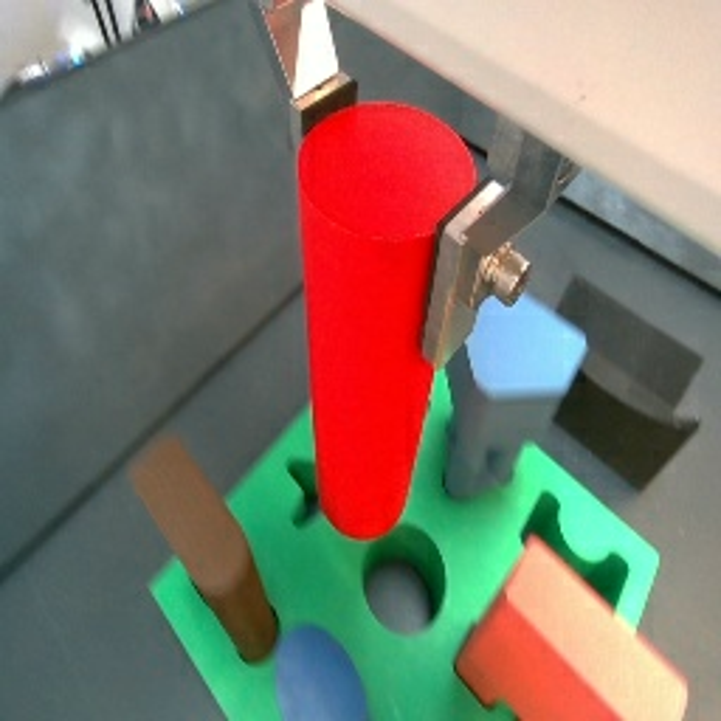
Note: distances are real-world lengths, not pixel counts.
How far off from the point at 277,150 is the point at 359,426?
13.22 inches

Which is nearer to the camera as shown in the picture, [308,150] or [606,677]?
[308,150]

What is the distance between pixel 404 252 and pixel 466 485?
0.658 feet

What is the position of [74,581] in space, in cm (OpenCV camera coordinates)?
(-20.2, 11.9, 31.8)

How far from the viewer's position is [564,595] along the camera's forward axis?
0.562 ft

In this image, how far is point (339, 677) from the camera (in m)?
0.197

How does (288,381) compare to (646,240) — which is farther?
(646,240)

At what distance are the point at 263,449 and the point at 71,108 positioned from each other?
9.81 inches

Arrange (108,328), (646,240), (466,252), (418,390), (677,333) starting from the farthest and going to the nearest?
(646,240) → (677,333) → (108,328) → (418,390) → (466,252)

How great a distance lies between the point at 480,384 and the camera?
0.715ft

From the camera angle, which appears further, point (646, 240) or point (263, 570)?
point (646, 240)

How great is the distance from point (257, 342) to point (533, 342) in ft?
0.886

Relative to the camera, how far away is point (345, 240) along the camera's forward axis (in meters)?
0.112

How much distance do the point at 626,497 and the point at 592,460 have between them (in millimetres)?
32

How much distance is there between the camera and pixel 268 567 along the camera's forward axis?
0.903ft

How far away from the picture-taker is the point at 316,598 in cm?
26.7

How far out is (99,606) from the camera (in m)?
0.310

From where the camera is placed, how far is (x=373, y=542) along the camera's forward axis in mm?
287

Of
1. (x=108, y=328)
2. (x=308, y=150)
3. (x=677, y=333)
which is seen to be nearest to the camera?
(x=308, y=150)

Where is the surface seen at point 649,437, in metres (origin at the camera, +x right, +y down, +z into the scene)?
(0.223, 0.042, 0.327)

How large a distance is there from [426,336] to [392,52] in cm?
47.5

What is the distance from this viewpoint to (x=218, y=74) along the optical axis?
1.317 feet

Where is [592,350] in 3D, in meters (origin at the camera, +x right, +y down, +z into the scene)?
(0.229, -0.009, 0.417)
